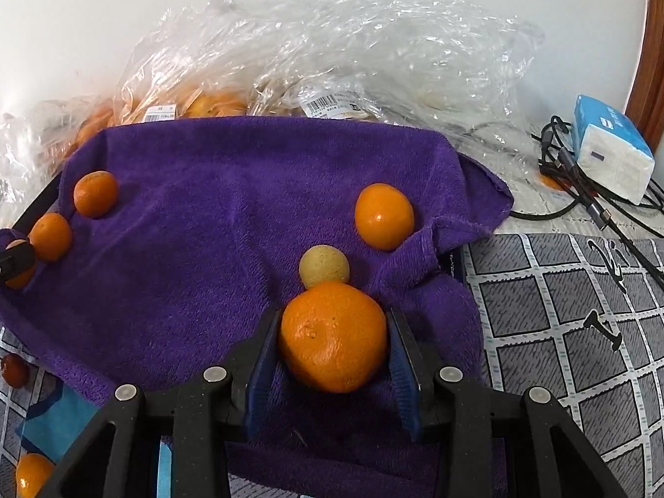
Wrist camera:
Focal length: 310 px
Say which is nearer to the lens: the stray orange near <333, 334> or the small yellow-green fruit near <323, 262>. Should be the stray orange.
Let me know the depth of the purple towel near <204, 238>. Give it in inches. About 6.9 in from the camera.
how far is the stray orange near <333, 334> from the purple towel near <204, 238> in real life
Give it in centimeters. They're about 11.5 cm apart.
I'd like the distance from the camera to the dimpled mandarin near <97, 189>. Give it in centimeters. Depth: 18.2 cm.
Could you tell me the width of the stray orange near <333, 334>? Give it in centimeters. Somewhere near 3.9 cm.
